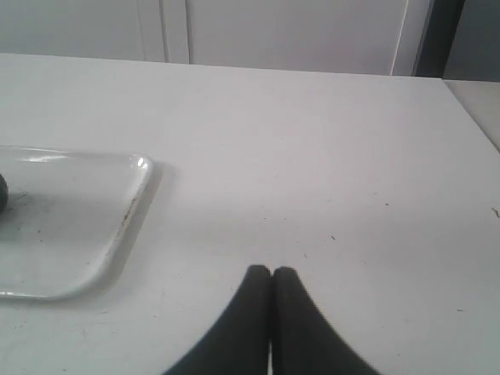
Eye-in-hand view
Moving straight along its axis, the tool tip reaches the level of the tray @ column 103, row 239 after 21.7 cm.
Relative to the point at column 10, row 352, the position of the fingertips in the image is higher.
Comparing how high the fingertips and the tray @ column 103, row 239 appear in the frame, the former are lower.
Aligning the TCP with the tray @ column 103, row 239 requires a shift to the left.
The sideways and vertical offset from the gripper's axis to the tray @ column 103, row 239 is 13.8 cm to the left and 9.5 cm down.
